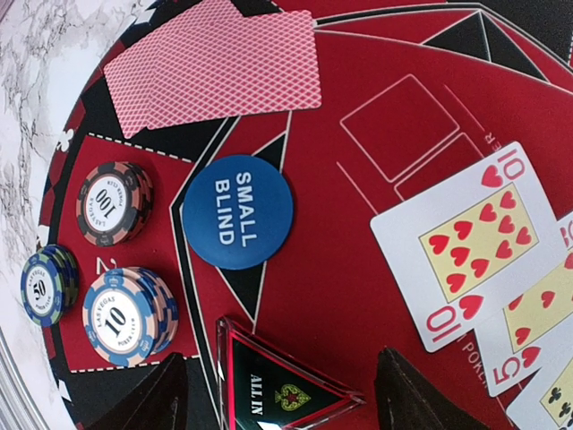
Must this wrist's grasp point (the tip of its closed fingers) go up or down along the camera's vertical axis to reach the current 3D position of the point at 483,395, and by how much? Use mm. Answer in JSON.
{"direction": "down", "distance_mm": 31}

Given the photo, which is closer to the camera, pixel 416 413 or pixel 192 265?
pixel 416 413

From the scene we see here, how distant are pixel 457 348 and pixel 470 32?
0.162 metres

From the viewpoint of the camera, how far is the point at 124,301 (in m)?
0.112

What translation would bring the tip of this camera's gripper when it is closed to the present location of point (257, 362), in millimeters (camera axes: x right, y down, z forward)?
(-10, 9, 23)

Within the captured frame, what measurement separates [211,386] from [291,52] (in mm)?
163

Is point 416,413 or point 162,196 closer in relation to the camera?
point 416,413

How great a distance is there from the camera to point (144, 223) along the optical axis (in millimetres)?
135

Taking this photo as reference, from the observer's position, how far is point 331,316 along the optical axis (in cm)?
11.9

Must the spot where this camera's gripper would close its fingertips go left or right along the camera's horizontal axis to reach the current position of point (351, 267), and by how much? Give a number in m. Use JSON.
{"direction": "right", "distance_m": 0.028}

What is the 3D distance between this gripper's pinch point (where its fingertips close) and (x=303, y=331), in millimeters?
28

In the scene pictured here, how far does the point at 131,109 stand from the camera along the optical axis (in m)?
0.149

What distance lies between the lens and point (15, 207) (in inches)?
6.28

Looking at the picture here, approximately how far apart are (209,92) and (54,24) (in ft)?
0.662

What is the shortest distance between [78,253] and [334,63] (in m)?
0.164

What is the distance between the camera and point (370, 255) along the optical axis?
121 mm

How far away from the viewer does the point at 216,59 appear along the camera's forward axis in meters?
0.146

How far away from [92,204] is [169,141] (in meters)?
0.049

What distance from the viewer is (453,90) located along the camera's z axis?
0.410 feet

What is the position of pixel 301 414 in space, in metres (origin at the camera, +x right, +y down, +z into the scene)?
(0.009, 0.084, 0.110)

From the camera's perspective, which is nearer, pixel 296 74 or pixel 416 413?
pixel 416 413

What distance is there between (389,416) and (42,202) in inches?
8.13

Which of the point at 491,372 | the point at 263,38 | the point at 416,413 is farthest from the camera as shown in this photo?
the point at 263,38

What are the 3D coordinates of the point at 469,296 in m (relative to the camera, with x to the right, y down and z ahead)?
(0.081, 0.035, 0.111)

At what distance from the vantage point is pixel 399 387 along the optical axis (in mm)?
73

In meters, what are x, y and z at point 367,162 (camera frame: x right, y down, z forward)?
(0.038, -0.021, 0.126)

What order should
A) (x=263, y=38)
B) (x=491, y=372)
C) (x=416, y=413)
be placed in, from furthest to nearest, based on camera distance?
(x=263, y=38) → (x=491, y=372) → (x=416, y=413)
